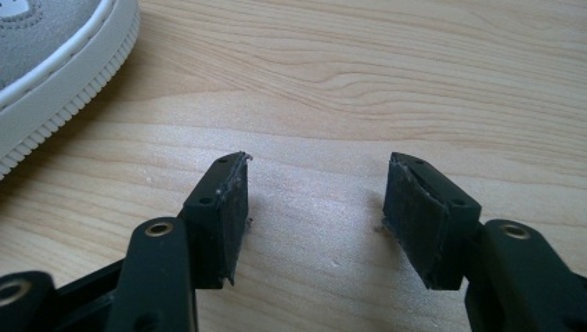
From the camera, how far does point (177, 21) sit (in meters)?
0.162

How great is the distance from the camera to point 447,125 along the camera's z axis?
0.128 m

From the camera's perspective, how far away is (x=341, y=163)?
0.388ft

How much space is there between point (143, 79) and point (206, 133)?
46 mm

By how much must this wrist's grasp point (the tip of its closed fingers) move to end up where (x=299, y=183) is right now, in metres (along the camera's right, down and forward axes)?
(-0.006, 0.000, 0.002)

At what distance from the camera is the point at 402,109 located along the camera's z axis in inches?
5.19

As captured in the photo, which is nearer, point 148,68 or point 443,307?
point 443,307

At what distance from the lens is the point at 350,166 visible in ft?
0.386

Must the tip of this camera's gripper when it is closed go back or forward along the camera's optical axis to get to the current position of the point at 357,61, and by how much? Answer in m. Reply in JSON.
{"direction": "forward", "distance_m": 0.034}

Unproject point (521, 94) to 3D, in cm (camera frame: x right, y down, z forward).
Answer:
(10.5, -3.3, 13.7)

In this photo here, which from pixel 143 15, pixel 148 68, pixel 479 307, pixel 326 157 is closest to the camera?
pixel 479 307

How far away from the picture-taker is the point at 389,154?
120mm

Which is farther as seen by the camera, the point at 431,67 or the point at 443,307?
the point at 431,67

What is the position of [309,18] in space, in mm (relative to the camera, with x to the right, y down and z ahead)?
(9, -80, 163)

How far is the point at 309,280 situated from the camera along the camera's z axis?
9.7 cm

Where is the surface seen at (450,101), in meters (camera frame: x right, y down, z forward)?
(0.071, -0.029, 0.134)

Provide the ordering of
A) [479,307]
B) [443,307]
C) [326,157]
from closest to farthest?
[479,307], [443,307], [326,157]

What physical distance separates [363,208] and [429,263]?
1.55 inches

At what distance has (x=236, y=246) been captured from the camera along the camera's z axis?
78mm

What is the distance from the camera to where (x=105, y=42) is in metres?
0.114

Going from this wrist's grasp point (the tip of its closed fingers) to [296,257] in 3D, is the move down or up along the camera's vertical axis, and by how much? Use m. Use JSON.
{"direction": "down", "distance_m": 0.024}

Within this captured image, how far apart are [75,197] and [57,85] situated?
4.0 centimetres

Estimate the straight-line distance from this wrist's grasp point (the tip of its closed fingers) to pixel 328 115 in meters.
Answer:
0.034

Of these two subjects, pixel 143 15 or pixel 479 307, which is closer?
pixel 479 307

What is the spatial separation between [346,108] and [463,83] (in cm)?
5.8

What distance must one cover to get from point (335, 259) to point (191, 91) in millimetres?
96

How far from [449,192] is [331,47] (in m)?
0.107
